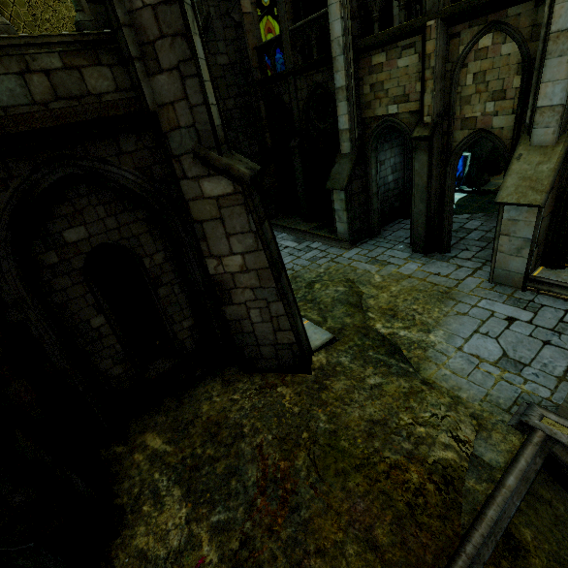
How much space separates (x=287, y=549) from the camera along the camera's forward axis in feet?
13.2

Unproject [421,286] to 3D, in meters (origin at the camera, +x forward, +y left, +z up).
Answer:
(9.37, -4.11, -0.07)

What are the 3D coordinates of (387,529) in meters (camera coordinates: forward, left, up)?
(4.07, -1.33, -3.18)

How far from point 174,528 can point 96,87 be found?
6.31m

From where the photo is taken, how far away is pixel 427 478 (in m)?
4.66

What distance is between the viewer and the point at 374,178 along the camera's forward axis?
12042 mm

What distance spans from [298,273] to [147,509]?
824cm

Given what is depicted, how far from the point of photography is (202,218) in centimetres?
522

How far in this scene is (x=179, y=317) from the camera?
21.0ft

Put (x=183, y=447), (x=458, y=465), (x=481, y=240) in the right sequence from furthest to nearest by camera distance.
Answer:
(x=481, y=240)
(x=183, y=447)
(x=458, y=465)

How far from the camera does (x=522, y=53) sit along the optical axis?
281 inches

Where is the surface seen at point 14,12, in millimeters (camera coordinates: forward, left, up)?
(8045, 7172, 7223)

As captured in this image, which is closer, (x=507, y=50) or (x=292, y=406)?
(x=292, y=406)

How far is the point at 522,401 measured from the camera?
5.67 m

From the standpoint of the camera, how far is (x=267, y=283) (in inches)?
225

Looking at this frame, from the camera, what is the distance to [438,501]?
175 inches

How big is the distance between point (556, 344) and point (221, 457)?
714 centimetres

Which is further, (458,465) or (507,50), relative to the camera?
(507,50)

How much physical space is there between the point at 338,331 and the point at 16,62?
295 inches

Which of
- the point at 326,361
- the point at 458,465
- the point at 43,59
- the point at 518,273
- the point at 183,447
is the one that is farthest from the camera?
the point at 518,273

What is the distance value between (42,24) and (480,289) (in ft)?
43.0

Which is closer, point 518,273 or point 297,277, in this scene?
point 518,273

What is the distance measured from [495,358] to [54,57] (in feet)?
29.7
